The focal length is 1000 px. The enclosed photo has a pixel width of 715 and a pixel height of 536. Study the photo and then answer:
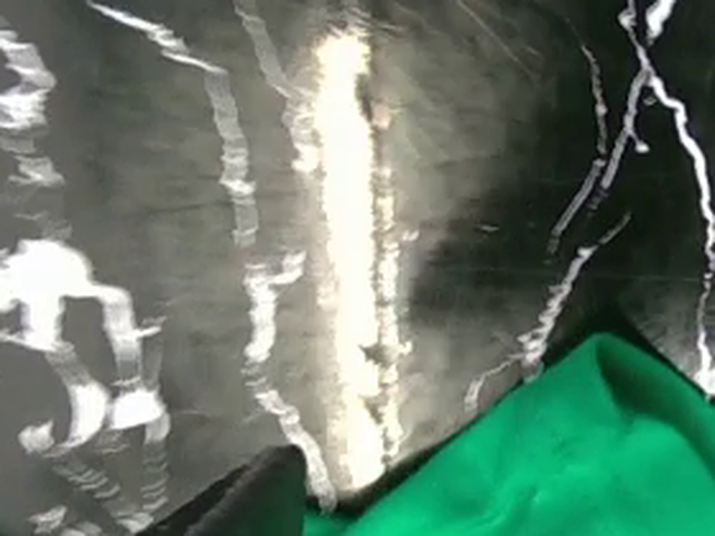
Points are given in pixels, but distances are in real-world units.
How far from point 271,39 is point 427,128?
2.8cm

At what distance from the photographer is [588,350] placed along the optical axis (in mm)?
161

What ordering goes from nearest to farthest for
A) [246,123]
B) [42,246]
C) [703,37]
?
1. [703,37]
2. [246,123]
3. [42,246]

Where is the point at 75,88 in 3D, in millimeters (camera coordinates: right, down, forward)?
(-46, -30, 178)

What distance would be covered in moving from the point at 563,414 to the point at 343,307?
42 mm

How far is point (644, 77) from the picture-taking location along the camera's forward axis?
146 millimetres

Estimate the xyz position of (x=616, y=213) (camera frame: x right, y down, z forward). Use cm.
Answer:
(4.1, -0.9, 15.5)

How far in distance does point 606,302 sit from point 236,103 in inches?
2.69

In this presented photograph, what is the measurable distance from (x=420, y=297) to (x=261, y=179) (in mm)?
33

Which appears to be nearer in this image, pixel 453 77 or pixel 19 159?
pixel 453 77

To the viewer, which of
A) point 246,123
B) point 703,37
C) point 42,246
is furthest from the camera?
point 42,246

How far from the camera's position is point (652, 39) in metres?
0.144

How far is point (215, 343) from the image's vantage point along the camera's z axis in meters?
0.188

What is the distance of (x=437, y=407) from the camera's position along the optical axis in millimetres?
177

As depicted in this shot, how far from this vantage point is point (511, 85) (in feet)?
0.503

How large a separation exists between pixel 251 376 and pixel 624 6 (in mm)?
93

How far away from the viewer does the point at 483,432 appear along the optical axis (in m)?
0.173

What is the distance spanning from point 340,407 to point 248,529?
0.064 meters

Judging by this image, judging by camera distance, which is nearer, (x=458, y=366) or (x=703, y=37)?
(x=703, y=37)

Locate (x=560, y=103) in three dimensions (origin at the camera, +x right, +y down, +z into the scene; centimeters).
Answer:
(3.1, -2.5, 15.2)

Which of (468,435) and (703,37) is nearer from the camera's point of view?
(703,37)

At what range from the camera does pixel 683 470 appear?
0.162 meters

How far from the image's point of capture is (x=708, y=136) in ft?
0.479
